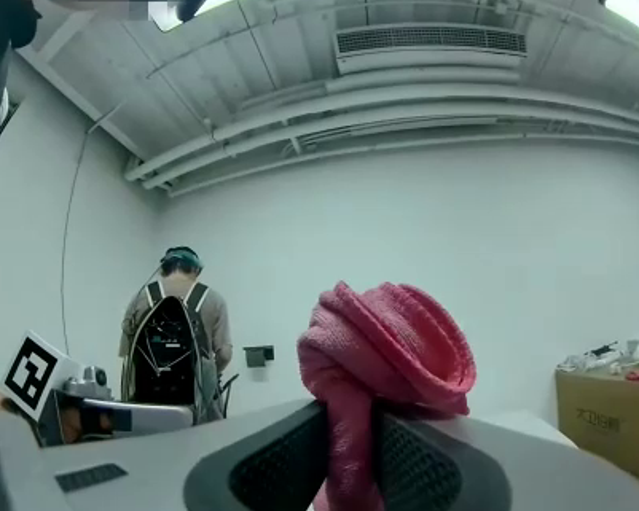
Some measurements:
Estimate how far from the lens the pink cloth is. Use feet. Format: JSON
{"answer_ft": 0.2}

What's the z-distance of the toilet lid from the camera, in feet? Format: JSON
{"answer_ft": null}

